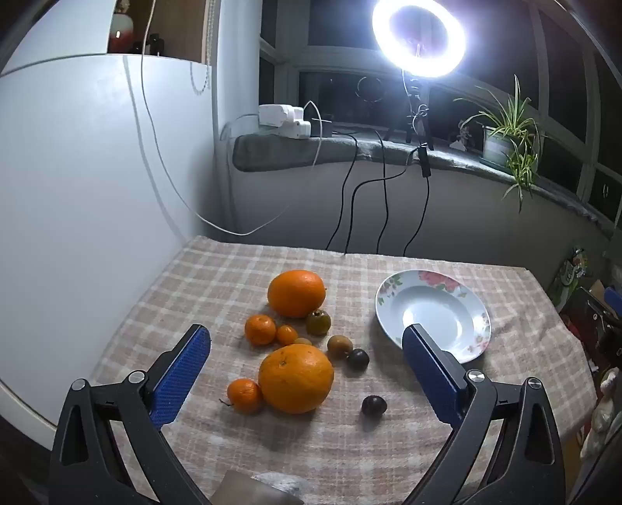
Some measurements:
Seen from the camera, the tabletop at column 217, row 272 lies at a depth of 38.8 cm.
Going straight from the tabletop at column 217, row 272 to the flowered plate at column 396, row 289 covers 28.9 cm.
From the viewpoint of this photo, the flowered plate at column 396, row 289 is 32.9 cm away.
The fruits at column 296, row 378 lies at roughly 18.5 cm from the camera.
